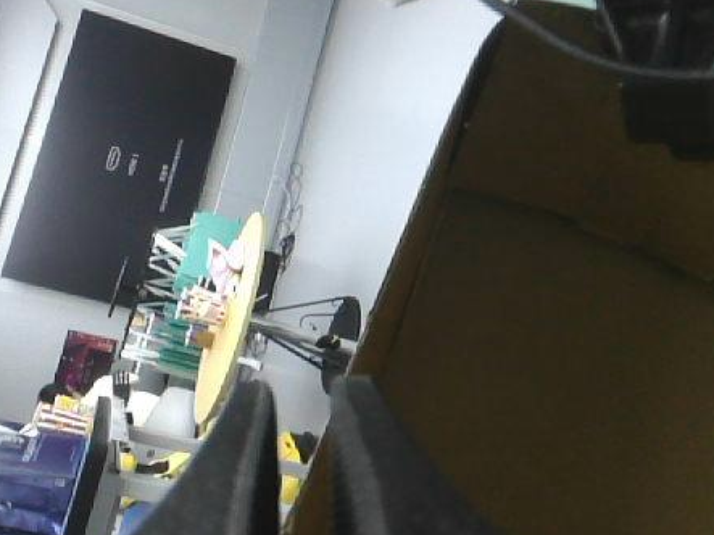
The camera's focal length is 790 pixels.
From this vantage point, how far off is the spot at pixel x=258, y=529?
Approximately 89 mm
What depth would a depth sensor at the camera report for the spot at pixel x=384, y=413?
Approximately 104 mm
How far off is the spot at pixel x=200, y=510 from whoever took this picture?
Approximately 82 mm
From the camera's point of view, is the spot at pixel x=41, y=456 or the spot at pixel x=247, y=527 farther away?
The spot at pixel x=41, y=456
Could you estimate how far the spot at pixel x=379, y=518 is from the camera?
Approximately 81 mm
For this image, determine the depth of the spot at pixel x=197, y=474.
Approximately 89 mm
What distance is there between the spot at pixel x=41, y=456 and the spot at pixel x=379, y=518?
Approximately 2782 mm
What distance is there between the spot at pixel x=200, y=510 and the spot at pixel x=247, y=527?
Approximately 5 mm
